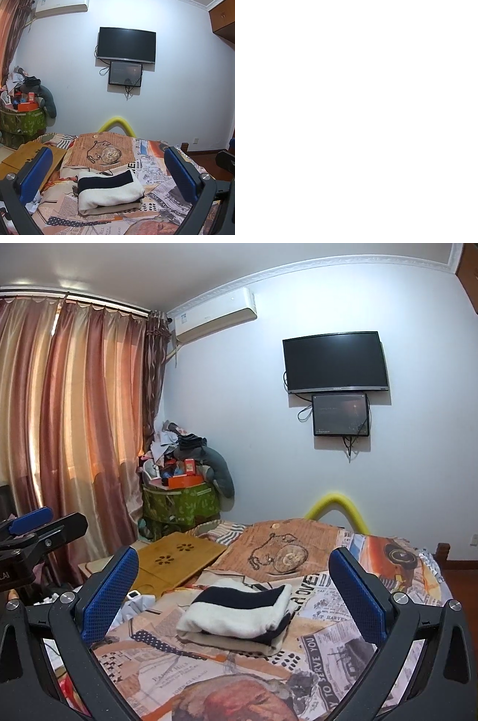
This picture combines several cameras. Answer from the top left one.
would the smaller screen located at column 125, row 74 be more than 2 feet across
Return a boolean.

false

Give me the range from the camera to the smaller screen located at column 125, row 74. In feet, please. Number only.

5.2

